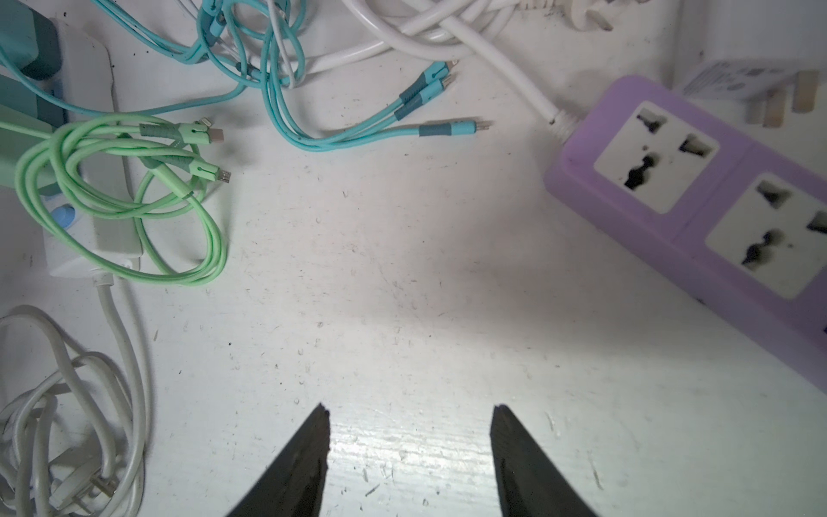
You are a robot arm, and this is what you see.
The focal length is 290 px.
Is the purple power strip at (x=739, y=302) beyond where the jaws end up after a 0.01 meters advance along their pointing direction?
Yes.
lateral offset of the purple power strip at (x=739, y=302) from the gripper fingers? [m]
right by 0.133
Gripper frame: the purple power strip at (x=739, y=302)'s up/down offset from the tool axis? [m]
up by 0.019
